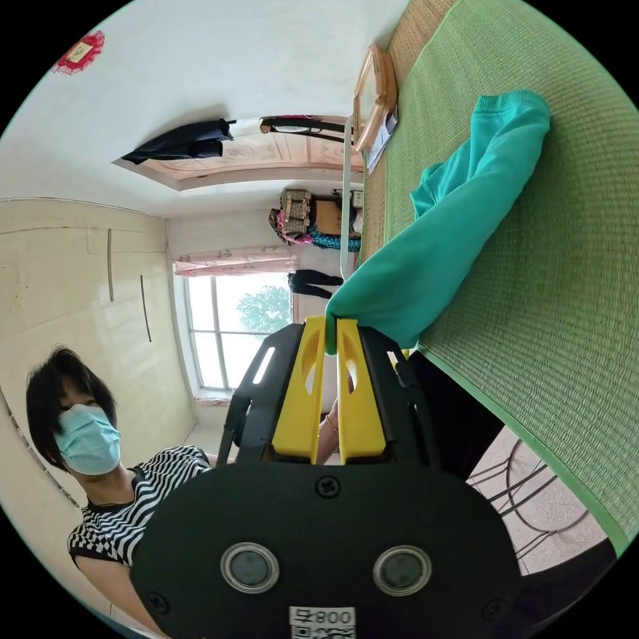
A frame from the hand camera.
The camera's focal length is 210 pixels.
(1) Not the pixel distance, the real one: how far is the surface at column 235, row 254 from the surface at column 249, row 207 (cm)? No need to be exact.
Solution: 76 cm.
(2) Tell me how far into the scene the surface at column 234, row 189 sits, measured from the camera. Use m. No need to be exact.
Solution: 2.14 m.
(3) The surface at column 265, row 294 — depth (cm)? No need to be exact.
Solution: 358 cm.
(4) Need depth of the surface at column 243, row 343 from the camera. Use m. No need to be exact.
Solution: 3.92 m.
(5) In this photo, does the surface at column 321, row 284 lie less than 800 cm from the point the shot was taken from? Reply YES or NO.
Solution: YES.
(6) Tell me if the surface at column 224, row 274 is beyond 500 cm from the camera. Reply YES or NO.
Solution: NO.
